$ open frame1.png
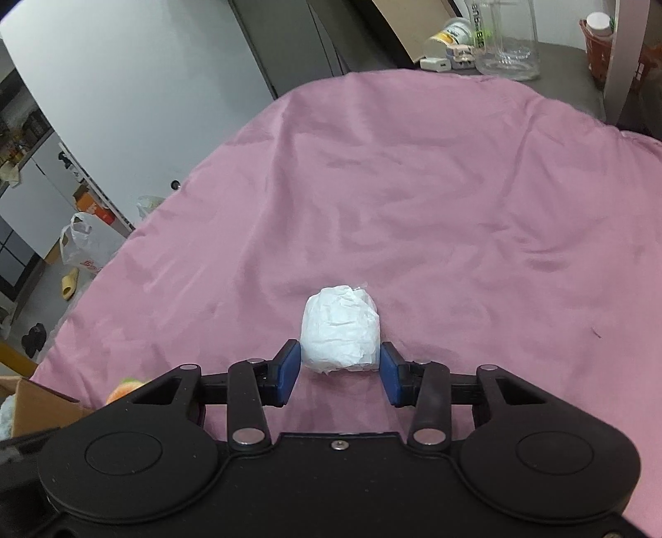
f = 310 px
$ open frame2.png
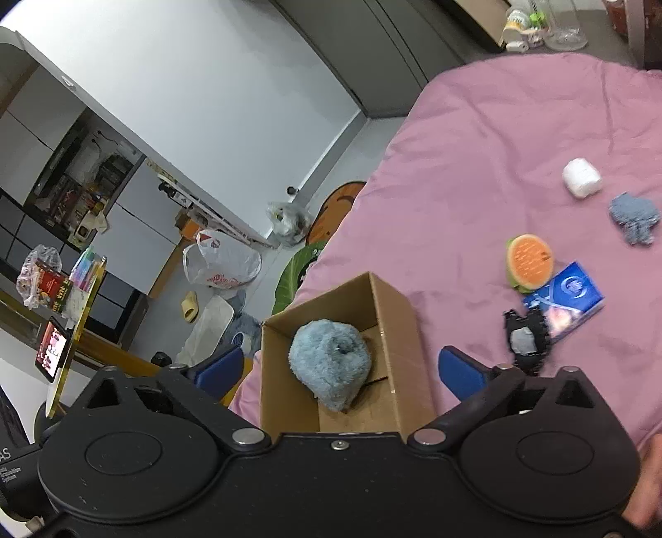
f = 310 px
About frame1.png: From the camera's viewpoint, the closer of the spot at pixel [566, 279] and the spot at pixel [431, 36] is the spot at pixel [566, 279].
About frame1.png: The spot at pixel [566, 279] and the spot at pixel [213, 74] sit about 1.440 m from each other.
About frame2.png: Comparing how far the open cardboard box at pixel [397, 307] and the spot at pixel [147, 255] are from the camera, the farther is the spot at pixel [147, 255].
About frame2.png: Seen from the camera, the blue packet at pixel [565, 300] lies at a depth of 0.224 m.
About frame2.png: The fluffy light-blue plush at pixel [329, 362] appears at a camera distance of 0.285 m.
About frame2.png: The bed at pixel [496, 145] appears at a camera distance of 0.373 m.
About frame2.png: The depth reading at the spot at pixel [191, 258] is 1.296 m.
